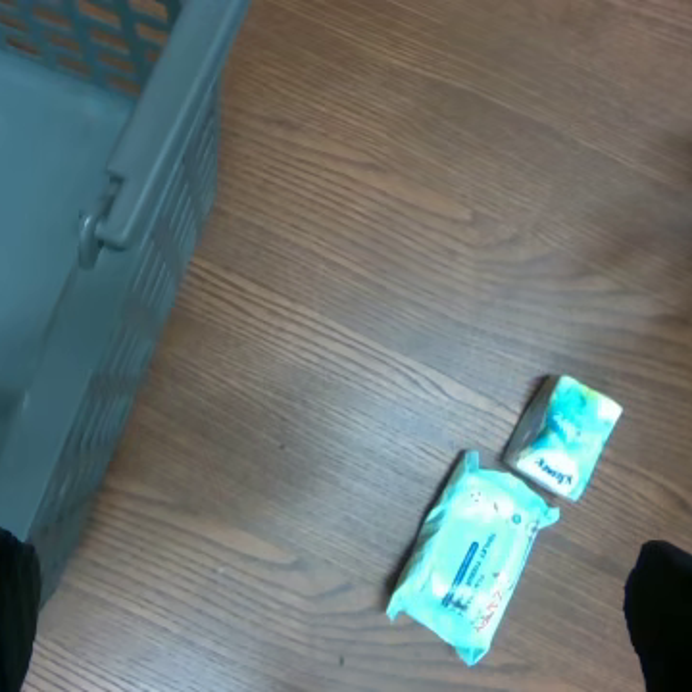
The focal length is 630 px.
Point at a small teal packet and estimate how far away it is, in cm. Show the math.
Location: (489, 516)
Edge pixels: (433, 630), (513, 477)
Apparent span = sqrt((513 - 433)^2 + (630 - 477)^2) = 173 px
Real span: about 11.6 cm
Distance = focal length * real span / apparent span = 630 * 11.6 / 173 = 42.2 cm
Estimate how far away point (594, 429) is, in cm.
43.0
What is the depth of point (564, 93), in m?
0.484
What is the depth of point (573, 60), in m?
0.487
